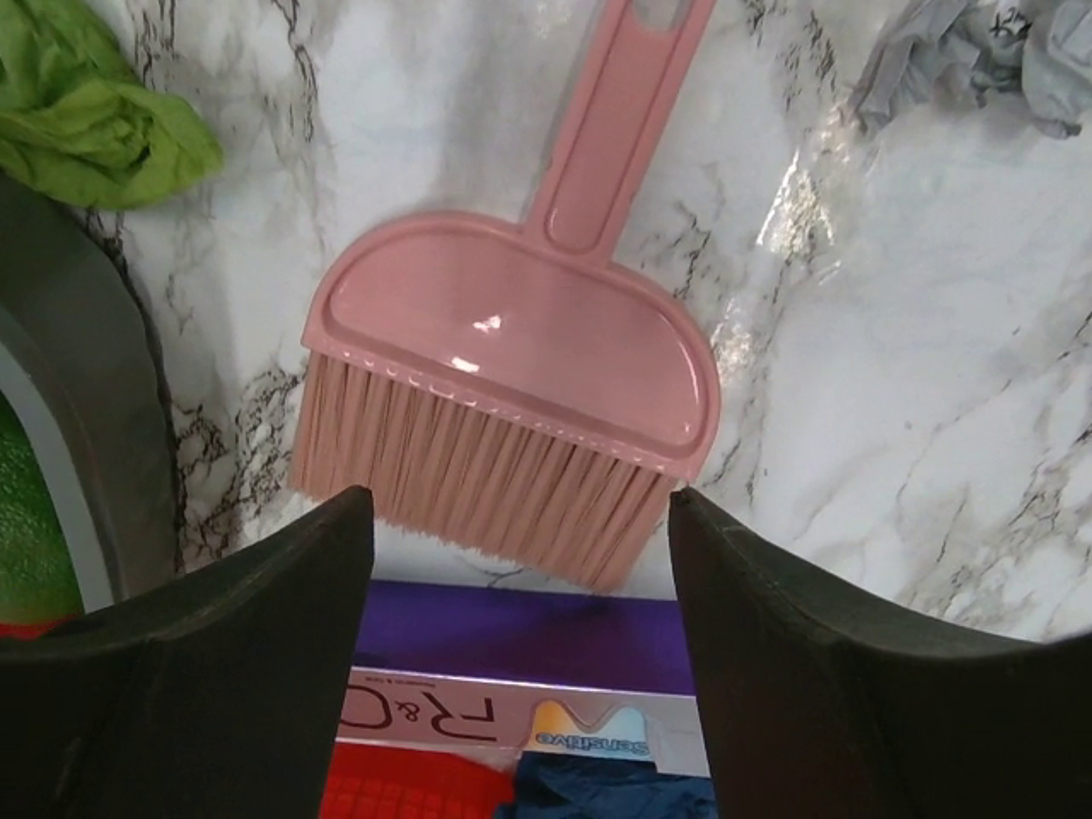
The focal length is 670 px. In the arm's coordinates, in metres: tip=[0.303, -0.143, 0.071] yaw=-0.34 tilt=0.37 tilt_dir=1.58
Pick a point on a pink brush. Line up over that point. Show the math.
Pink brush: pixel (517, 393)
Spot straight below the gripper: (554, 384)
Gap right in the image: about -0.010 m
Gap up in the image: about -0.004 m
Image right, in the arm's axes = (cos(yaw), sin(yaw)) = (cos(-0.34), sin(-0.34)) = (0.943, -0.333)
Image up, in the arm's axes = (-sin(yaw), cos(yaw)) = (0.333, 0.943)
Move = gap right * image right + gap up * image up = -0.010 * (0.943, -0.333) + (-0.004) * (0.333, 0.943) = (-0.011, 0.000) m
Target = tip + move = (0.303, -0.143) + (-0.011, 0.000) = (0.292, -0.143) m
Length of the move = sqrt((-0.011)^2 + 0.000^2) = 0.011 m
Lined up to begin with (within 0.02 m)? 0.011 < 0.02, so yes
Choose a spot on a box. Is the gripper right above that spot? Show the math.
Box: pixel (490, 674)
Spot straight below the gripper: (554, 384)
Gap right in the image: about -0.017 m
Gap up in the image: about -0.090 m
Image right, in the arm's axes = (cos(yaw), sin(yaw)) = (cos(-0.34), sin(-0.34)) = (0.943, -0.333)
Image up, in the arm's axes = (-sin(yaw), cos(yaw)) = (0.333, 0.943)
Move = gap right * image right + gap up * image up = -0.017 * (0.943, -0.333) + (-0.090) * (0.333, 0.943) = (-0.046, -0.079) m
Target = tip + move = (0.303, -0.143) + (-0.046, -0.079) = (0.257, -0.222) m
Length of the move = sqrt((-0.046)^2 + (-0.079)^2) = 0.091 m
Lined up (within 0.02 m)? 0.091 >= 0.02, so no
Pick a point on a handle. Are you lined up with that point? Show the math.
Handle: pixel (635, 63)
Spot straight below the gripper: (554, 384)
Gap right in the image: about 0.019 m
Gap up in the image: about 0.084 m
Image right, in the arm's axes = (cos(yaw), sin(yaw)) = (cos(-0.34), sin(-0.34)) = (0.943, -0.333)
Image up, in the arm's axes = (-sin(yaw), cos(yaw)) = (0.333, 0.943)
Move = gap right * image right + gap up * image up = 0.019 * (0.943, -0.333) + 0.084 * (0.333, 0.943) = (0.046, 0.073) m
Target = tip + move = (0.303, -0.143) + (0.046, 0.073) = (0.349, -0.070) m
Length of the move = sqrt(0.046^2 + 0.073^2) = 0.086 m
Lined up (within 0.02 m)? 0.086 >= 0.02, so no
